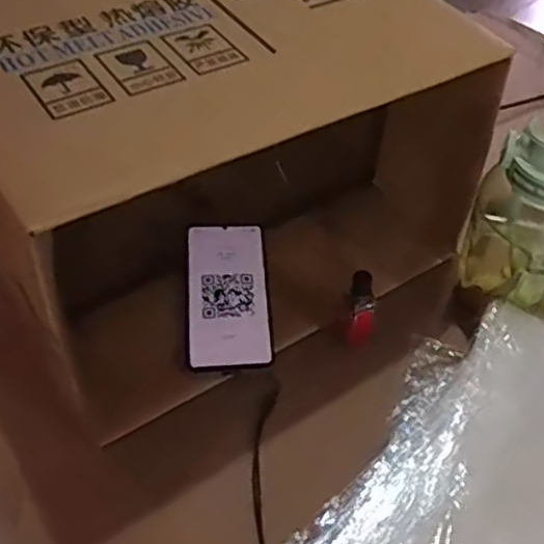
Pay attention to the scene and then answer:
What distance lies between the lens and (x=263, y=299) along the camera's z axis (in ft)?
2.133

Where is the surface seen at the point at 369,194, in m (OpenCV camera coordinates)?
(0.105, -0.084, 0.739)

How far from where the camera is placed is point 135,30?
540mm

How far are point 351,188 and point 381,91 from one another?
23.3 centimetres

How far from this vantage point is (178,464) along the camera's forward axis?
0.563 metres

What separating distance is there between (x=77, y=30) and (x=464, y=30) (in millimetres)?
302

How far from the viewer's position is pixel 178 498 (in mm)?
558

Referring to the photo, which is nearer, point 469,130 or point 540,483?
point 540,483

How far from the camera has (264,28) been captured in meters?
0.549

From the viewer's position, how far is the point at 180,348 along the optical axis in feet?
2.042

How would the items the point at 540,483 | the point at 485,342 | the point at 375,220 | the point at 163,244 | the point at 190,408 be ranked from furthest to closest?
1. the point at 375,220
2. the point at 163,244
3. the point at 190,408
4. the point at 485,342
5. the point at 540,483

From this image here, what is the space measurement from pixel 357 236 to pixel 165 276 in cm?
21.7

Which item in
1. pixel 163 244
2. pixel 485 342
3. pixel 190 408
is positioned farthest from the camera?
pixel 163 244

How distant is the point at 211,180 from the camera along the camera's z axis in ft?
2.062

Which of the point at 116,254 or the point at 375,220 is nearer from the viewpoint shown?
the point at 116,254

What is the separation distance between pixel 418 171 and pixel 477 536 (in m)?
0.397

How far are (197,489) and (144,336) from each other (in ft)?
0.463

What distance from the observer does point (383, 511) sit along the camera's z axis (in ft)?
1.603

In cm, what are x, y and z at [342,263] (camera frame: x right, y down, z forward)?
(7.8, -1.0, 76.0)

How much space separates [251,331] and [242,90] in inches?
8.74

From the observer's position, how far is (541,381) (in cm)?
52.1

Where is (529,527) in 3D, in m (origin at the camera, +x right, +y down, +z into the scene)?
(0.178, 0.177, 0.463)
